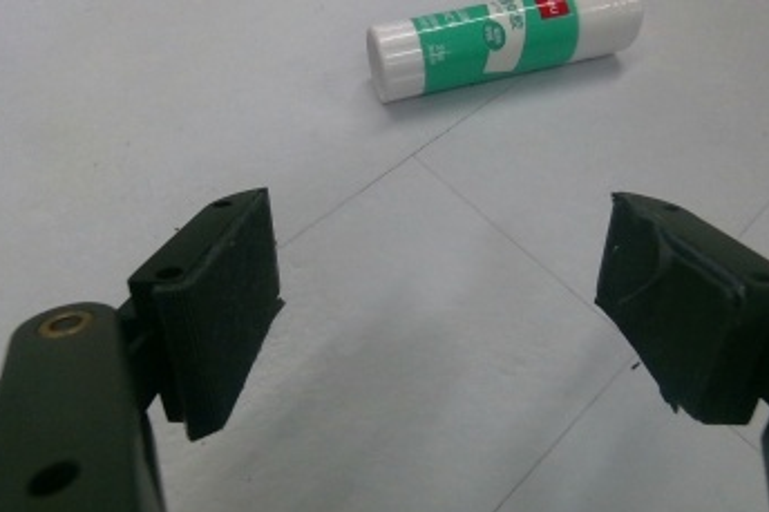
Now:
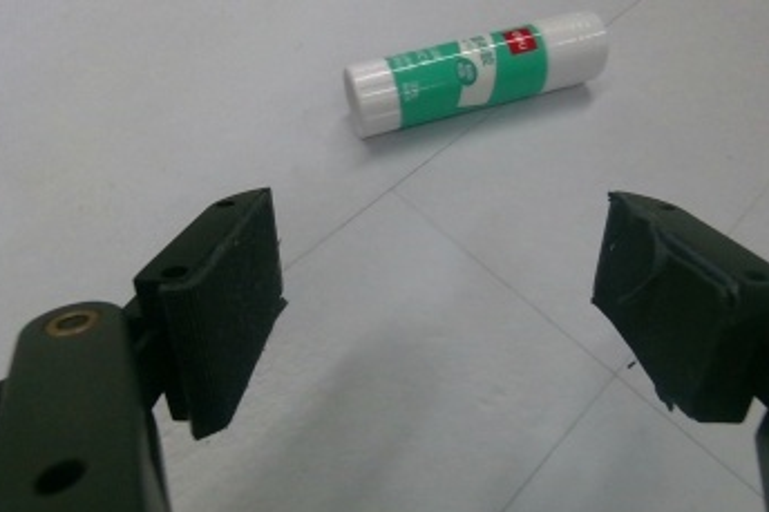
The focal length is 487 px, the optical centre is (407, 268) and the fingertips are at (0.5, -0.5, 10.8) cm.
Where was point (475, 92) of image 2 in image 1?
[502, 58]
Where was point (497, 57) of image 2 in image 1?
[527, 21]
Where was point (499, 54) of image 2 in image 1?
[529, 18]
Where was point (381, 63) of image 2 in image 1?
[407, 24]
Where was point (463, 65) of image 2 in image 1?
[492, 29]
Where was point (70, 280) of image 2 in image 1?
[84, 236]
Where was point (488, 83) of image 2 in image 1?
[516, 49]
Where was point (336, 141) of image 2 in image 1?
[357, 105]
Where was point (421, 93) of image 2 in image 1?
[447, 57]
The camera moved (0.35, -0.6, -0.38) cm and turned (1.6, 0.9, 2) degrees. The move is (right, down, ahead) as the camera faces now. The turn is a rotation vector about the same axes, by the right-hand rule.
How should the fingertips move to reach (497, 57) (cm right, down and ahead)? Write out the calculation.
In image 1: (527, 21)
Lens distortion: small
Without the rotation = (527, 21) rotated by (-1.6, -0.9, -2) degrees = (509, 35)
Parallax in y = 35 - 57 = -22 px
Pixels from centre = 35 - 268 = -233 px
Depth = (focal length * move down - pixels from centre * move ahead) / parallax = (487 * (-0.6) - (-233) * (-0.38)) / (-22) = (-292.2 - 88.54) / (-22) = -380.74 / (-22) = 17.3 cm
Right of the camera = (x - centre x) * depth / focal length = (497 - 407) * 17.3 / 487 = 3.2 cm
Down from the camera = (y - centre y) * depth / focal length = (57 - 268) * 17.3 / 487 = -7.5 cm
From the fingertips = (right, down, depth) - fingertips = (3.2, -7.5, 17.3) - (0.5, -0.5, 10.8) = (2.7, -7.0, 6.5) cm
Would closing now pinch that exact spot? no
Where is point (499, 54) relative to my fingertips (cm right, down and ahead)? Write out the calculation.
In image 1: (529, 18)
Lens distortion: small
Without the rotation = (529, 18) rotated by (-1.6, -0.9, -2) degrees = (511, 32)
Parallax in y = 32 - 54 = -22 px
Pixels from centre = 32 - 268 = -236 px
Depth = (focal length * move down - pixels from centre * move ahead) / parallax = (487 * (-0.6) - (-236) * (-0.38)) / (-22) = (-292.2 - 89.68) / (-22) = -381.88 / (-22) = 17.4 cm
Right of the camera = (x - centre x) * depth / focal length = (499 - 407) * 17.4 / 487 = 3.3 cm
Down from the camera = (y - centre y) * depth / focal length = (54 - 268) * 17.4 / 487 = -7.6 cm
From the fingertips = (right, down, depth) - fingertips = (3.3, -7.6, 17.4) - (0.5, -0.5, 10.8) = (2.8, -7.1, 6.6) cm
Would closing now pinch that exact spot? no
